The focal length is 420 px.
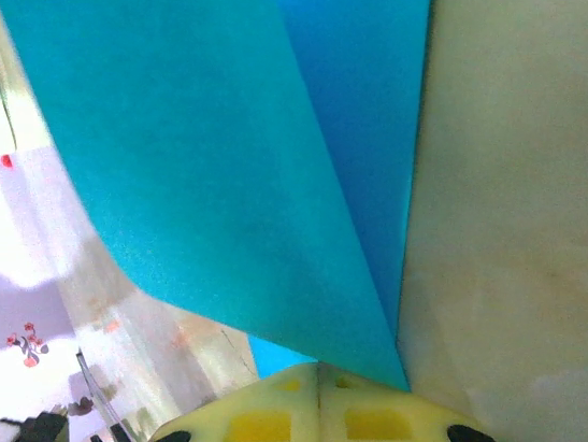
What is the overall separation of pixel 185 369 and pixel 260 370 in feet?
0.284

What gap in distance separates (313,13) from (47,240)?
52.5 cm

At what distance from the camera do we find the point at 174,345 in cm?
19.2

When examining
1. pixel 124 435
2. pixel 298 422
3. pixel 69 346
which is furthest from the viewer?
pixel 69 346

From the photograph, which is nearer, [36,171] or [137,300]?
[137,300]

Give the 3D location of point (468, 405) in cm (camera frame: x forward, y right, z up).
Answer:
(6.5, 2.8, -2.9)

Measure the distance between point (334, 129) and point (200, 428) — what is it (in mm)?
51

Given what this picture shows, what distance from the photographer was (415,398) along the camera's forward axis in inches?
2.84

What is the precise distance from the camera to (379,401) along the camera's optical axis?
72mm

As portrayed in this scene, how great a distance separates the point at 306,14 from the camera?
63 mm

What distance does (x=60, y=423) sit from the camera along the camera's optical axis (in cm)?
13.2

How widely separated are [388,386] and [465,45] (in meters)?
0.058

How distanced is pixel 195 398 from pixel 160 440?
0.467 ft

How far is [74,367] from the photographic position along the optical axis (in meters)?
0.696

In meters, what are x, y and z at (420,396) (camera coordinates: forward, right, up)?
(0.073, 0.022, -0.031)

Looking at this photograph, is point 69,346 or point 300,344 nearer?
point 300,344

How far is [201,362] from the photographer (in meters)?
0.169

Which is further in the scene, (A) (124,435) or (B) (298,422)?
(A) (124,435)

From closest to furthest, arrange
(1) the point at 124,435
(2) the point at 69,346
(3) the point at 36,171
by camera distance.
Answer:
(3) the point at 36,171 < (1) the point at 124,435 < (2) the point at 69,346

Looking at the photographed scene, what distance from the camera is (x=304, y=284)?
0.066 meters

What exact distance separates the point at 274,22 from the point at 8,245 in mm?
712

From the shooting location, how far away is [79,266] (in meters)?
0.358

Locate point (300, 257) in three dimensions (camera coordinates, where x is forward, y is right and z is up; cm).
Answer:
(6.3, 0.1, -0.5)
